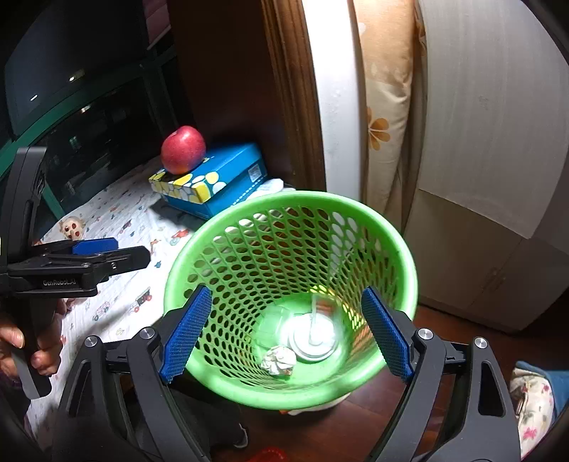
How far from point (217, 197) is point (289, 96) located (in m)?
0.204

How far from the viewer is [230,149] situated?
0.388m

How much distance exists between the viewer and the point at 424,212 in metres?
0.495

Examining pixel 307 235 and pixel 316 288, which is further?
pixel 316 288

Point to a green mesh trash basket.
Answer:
(295, 206)

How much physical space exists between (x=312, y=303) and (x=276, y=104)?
1.223ft

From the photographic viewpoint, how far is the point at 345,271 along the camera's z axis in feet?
1.132

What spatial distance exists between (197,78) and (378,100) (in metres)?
0.444

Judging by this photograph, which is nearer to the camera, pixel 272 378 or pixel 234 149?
pixel 272 378

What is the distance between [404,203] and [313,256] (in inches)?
23.94

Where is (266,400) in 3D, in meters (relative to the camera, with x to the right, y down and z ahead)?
(-0.014, 0.126, 0.125)

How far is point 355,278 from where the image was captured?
32.2 cm

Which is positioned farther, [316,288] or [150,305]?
[316,288]

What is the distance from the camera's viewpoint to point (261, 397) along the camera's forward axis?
0.417ft

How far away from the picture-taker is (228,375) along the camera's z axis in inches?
6.77

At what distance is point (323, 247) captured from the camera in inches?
13.61

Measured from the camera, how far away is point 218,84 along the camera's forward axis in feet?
1.154

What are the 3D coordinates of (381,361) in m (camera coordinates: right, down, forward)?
(0.072, 0.100, 0.133)

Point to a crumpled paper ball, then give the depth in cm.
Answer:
[279,360], 31.3 cm

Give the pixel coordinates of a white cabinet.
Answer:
[491, 178]
